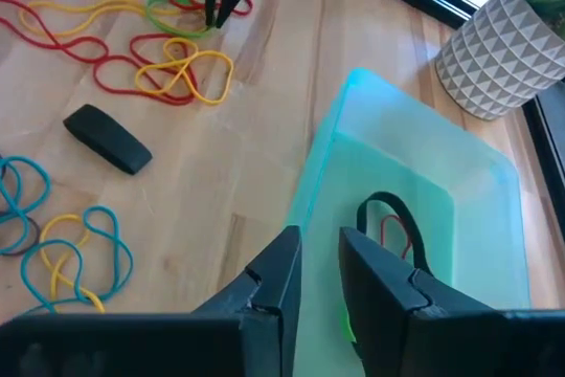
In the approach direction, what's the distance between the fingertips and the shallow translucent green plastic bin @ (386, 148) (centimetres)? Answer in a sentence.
Along the tool axis, the shallow translucent green plastic bin @ (386, 148) sits beyond the tool tip by 24.1 centimetres.
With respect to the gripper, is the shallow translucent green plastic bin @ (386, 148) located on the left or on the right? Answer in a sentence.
To bring the tool in line with the shallow translucent green plastic bin @ (386, 148), nudge it right.
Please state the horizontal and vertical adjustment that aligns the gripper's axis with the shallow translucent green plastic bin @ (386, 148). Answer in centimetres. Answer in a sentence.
The in-plane displacement from the gripper axis to the shallow translucent green plastic bin @ (386, 148) amounts to 8.1 centimetres right and 2.9 centimetres down.
